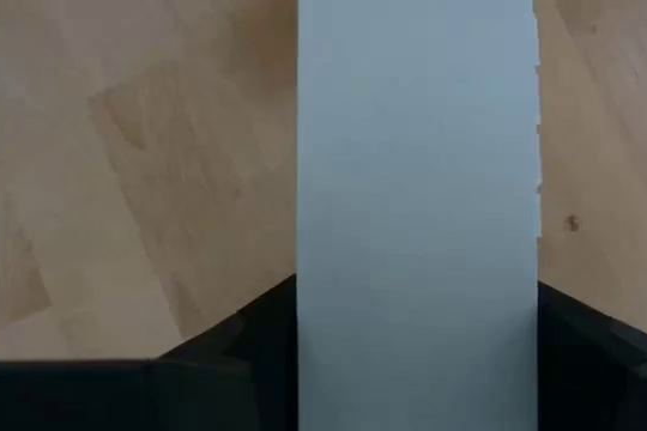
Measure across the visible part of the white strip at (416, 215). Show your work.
Actual size ≈ 4.9 cm
Opposite edges: (298, 215), (537, 215)
Apparent size = 537 - 298 = 239 px
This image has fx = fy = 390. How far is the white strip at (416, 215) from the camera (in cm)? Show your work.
Distance from the camera = focal length × actual size / apparent size = 390 × 4.9 / 239 = 8.0 cm
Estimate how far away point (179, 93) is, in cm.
15.2
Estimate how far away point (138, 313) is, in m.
0.149
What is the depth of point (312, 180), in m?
0.080
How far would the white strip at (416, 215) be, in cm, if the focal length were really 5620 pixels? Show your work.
Distance from the camera = focal length × actual size / apparent size = 5620 × 4.9 / 239 = 115.2 cm
